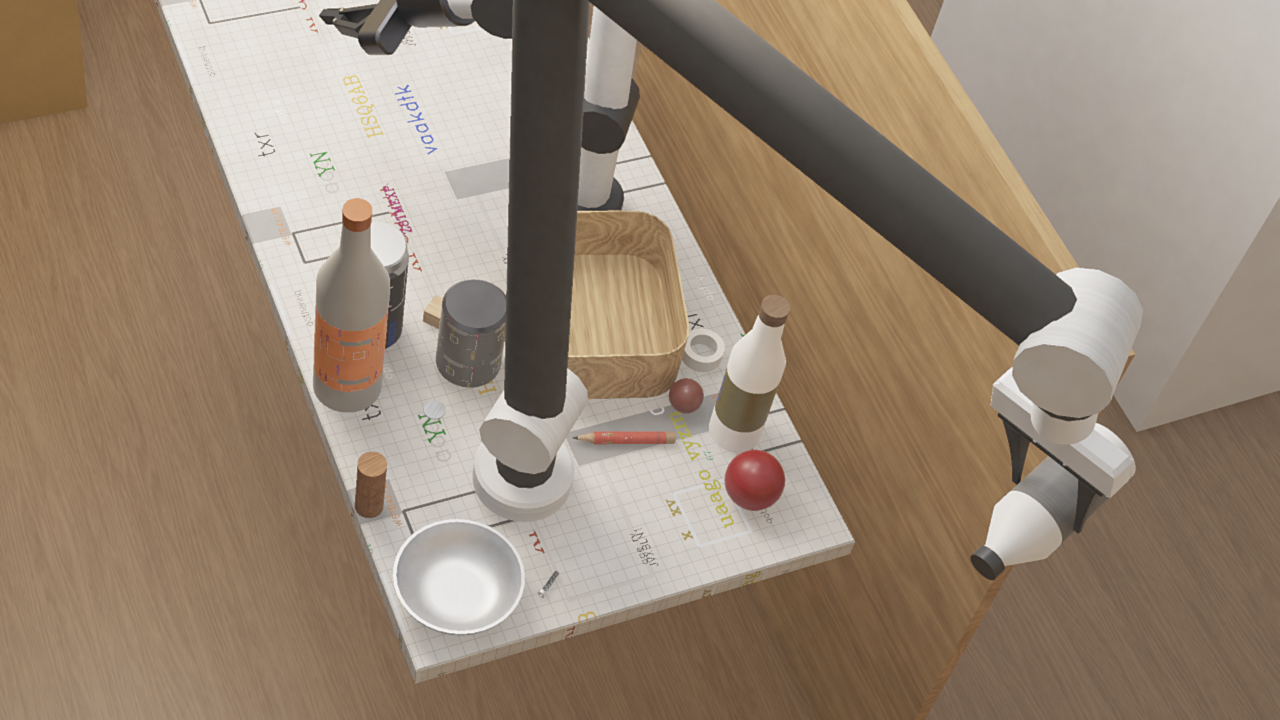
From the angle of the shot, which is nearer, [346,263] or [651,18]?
[651,18]

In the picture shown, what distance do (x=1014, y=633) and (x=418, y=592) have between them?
1.397 m

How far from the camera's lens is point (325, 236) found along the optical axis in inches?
94.45

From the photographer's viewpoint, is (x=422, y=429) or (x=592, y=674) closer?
(x=422, y=429)

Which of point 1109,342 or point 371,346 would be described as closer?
point 1109,342

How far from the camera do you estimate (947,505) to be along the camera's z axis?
255.5cm

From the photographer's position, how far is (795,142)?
162.3 centimetres

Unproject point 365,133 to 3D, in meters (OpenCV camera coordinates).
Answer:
(-0.334, -0.275, 2.502)

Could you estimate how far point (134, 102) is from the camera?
11.892 ft

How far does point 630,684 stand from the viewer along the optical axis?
3.094 metres

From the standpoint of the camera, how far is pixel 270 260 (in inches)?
93.17

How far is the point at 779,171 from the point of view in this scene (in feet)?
9.123

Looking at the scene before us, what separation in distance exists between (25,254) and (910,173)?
2154mm

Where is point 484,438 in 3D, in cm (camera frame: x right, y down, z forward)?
(-16.1, 8.1, 212.6)

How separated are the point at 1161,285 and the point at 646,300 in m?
1.263

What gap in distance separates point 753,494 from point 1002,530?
1.349ft

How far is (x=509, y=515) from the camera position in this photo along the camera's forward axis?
219.7cm
